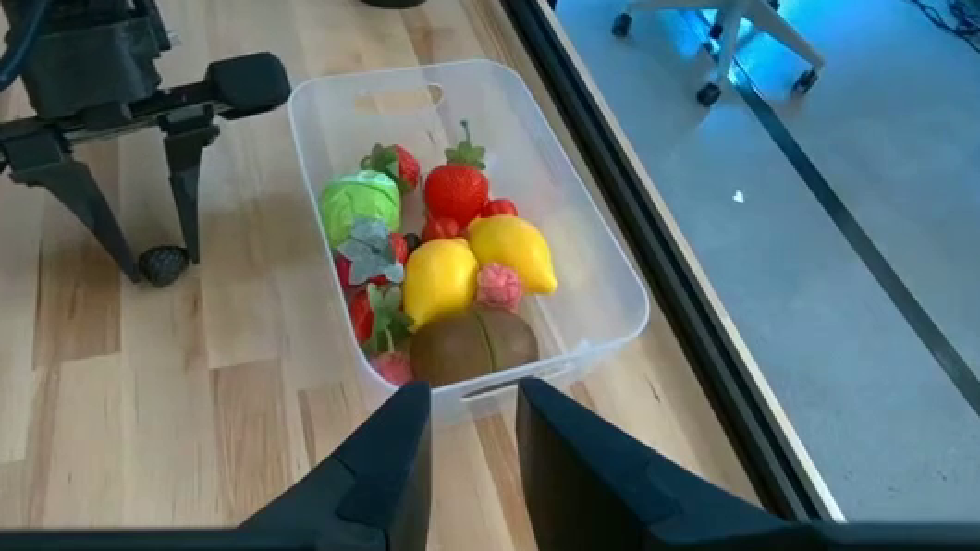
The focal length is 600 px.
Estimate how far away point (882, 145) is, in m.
1.837
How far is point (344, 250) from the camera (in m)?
0.335
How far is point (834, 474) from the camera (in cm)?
125.4
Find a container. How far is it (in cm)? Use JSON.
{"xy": [404, 106], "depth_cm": 39.2}
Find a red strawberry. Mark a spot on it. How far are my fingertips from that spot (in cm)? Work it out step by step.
Where the fingertips would meet: pixel (482, 405), depth ≈ 10.9 cm
Red strawberry: pixel (453, 191), depth ≈ 35.2 cm
Ahead = object depth − fingertip depth = 35.2 − 10.9 = 24.3 cm
Right of the fingertips ≈ 0.7 cm
Down from the fingertips ≈ -8.4 cm
Straight-line distance = √(ahead² + right² + down²) = √(24.3² + 0.7² + (-8.4)²) = 25.7 cm
